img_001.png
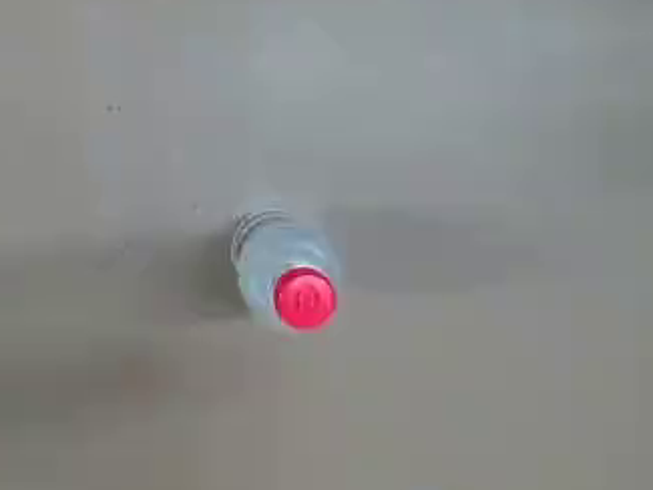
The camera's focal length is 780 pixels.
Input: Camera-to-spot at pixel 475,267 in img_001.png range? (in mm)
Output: ~633 mm
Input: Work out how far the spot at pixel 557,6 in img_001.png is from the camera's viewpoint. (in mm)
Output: ~615 mm
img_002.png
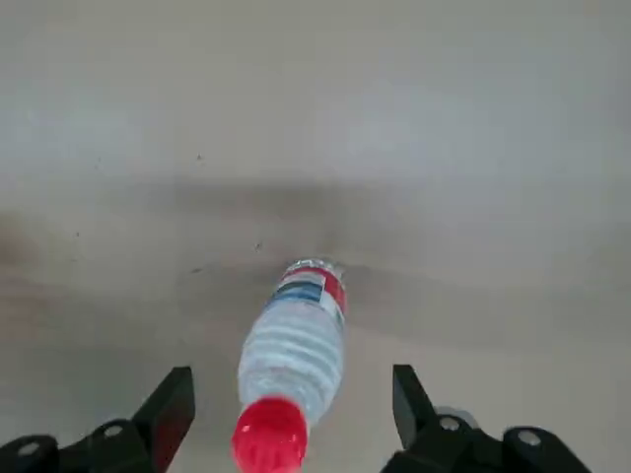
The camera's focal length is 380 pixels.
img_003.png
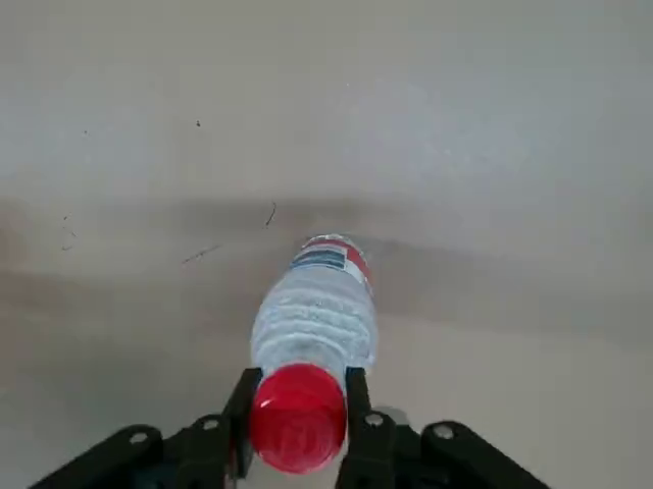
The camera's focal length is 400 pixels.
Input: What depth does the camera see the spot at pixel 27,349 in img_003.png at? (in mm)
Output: ~388 mm
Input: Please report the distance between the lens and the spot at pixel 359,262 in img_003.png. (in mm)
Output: ~257 mm
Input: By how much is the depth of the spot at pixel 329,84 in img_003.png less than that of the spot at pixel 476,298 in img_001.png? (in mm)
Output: 327 mm
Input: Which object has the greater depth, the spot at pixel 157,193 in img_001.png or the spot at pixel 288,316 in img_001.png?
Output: the spot at pixel 157,193 in img_001.png
